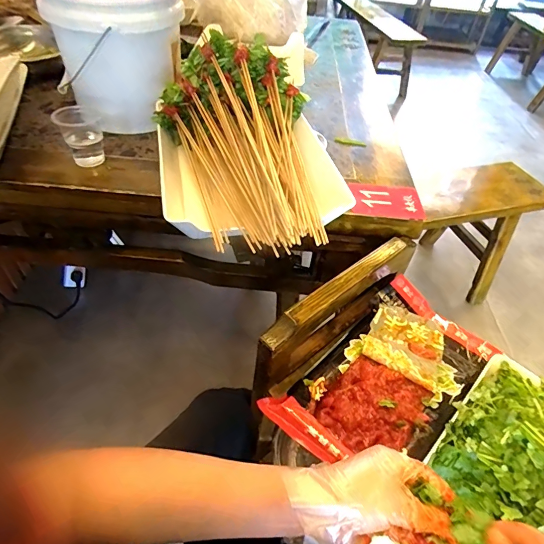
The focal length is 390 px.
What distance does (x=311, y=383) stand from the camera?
468 millimetres

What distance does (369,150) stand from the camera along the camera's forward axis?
69.7 centimetres

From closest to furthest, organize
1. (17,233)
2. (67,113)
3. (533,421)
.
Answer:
(533,421) → (67,113) → (17,233)

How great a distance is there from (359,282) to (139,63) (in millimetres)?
573

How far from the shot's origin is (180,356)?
129.9 centimetres

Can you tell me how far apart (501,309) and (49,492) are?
59.84 inches

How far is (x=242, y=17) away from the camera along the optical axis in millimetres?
1013

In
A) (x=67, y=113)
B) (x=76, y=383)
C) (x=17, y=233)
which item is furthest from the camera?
(x=76, y=383)

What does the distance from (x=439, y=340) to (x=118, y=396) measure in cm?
107.2

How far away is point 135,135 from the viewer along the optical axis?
741 mm

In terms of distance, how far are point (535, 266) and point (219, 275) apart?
146.8 cm

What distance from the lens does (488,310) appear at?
4.735ft

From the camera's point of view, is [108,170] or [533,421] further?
[108,170]

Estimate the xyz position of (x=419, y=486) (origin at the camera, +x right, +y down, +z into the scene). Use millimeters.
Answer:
(122, 177, 324)

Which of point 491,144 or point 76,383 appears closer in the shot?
point 76,383

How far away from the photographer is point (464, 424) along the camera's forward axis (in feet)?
1.408

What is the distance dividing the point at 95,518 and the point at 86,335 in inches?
48.92

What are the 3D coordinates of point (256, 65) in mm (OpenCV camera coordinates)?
(-22, -304, 575)

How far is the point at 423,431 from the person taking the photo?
17.56 inches

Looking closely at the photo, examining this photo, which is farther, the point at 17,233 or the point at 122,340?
the point at 122,340

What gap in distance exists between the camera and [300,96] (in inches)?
25.84

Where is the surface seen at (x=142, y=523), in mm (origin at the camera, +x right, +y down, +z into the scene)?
(-103, 200, 312)

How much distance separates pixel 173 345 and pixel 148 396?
175 millimetres
